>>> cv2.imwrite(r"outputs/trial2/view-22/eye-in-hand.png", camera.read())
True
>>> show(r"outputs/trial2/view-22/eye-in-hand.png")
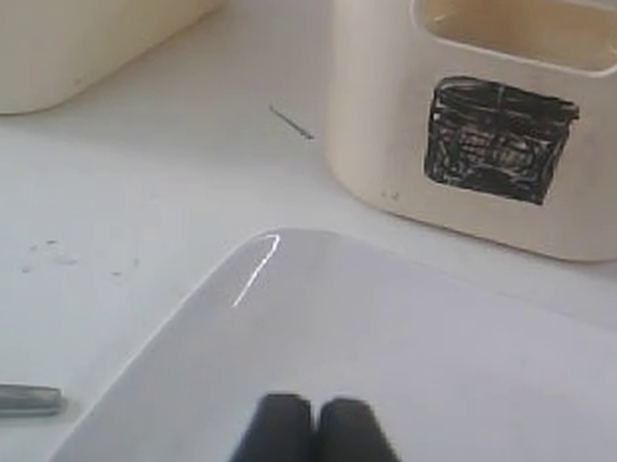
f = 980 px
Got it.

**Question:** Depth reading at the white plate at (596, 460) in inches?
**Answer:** roughly 13.2in

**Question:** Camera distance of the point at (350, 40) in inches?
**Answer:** roughly 15.6in

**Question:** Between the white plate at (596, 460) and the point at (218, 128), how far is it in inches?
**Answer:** roughly 9.9in

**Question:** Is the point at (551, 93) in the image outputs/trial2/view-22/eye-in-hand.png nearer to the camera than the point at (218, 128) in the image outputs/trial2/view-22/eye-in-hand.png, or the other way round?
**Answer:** the point at (551, 93) in the image outputs/trial2/view-22/eye-in-hand.png

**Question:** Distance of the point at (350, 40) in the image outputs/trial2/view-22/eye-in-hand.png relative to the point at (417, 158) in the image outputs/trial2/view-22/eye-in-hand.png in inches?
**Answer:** roughly 2.2in

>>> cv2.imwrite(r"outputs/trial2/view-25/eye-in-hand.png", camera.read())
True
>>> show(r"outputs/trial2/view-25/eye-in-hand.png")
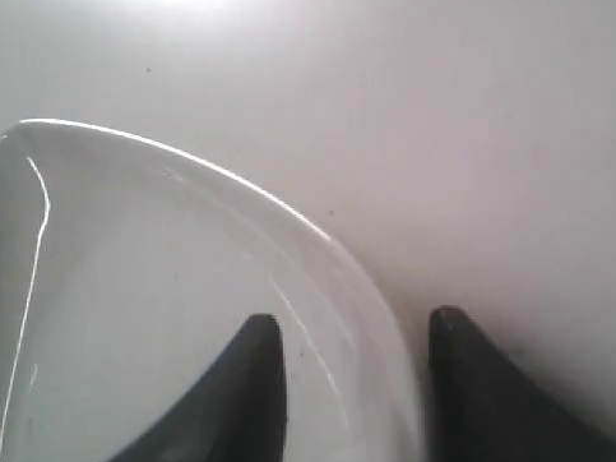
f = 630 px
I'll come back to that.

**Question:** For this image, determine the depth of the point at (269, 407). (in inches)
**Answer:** roughly 4.5in

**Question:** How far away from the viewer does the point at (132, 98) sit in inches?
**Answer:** roughly 8.1in

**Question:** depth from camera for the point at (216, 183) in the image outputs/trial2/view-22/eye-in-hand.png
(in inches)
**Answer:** roughly 17.9in

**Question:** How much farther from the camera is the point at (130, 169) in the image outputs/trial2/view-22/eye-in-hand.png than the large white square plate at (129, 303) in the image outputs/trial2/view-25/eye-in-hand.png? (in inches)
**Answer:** 11.1in

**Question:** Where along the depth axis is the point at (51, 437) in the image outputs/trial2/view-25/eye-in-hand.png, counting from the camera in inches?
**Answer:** roughly 7.6in

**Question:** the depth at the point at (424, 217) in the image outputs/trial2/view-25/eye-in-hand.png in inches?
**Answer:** roughly 4.9in

